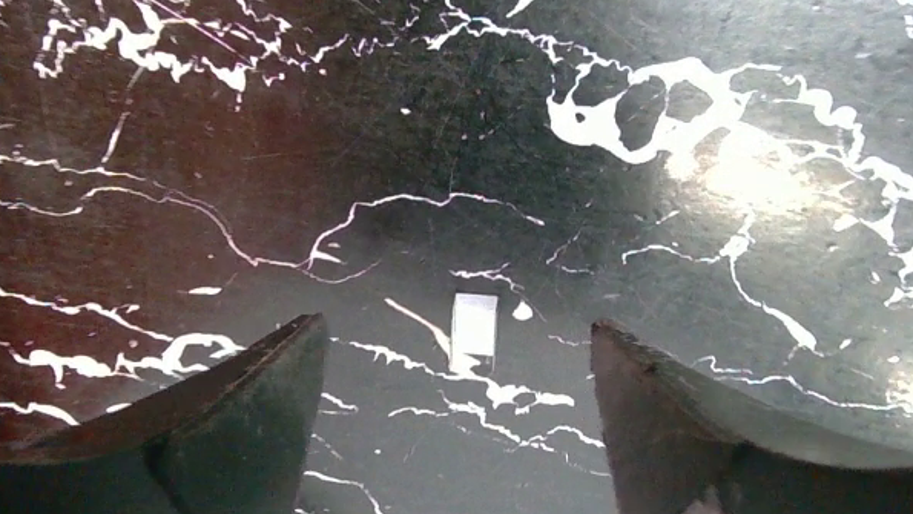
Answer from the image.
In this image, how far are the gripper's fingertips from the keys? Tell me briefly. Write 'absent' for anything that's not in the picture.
absent

